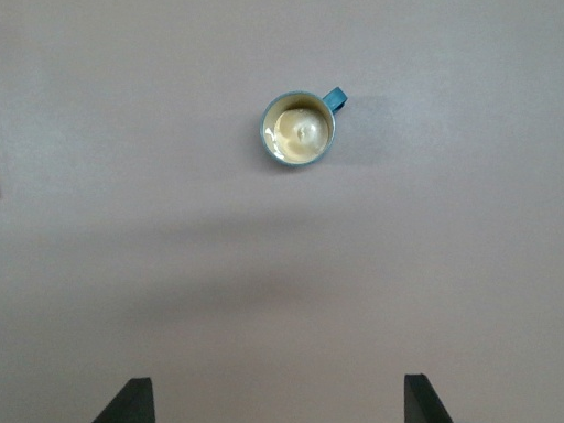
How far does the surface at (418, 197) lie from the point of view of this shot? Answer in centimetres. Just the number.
56.4

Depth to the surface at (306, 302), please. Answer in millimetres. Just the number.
595

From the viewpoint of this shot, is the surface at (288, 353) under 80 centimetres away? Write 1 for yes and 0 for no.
1

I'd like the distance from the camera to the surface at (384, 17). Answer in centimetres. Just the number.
54.3

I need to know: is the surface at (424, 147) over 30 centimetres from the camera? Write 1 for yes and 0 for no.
1

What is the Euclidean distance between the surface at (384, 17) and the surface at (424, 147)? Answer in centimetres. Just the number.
17.3

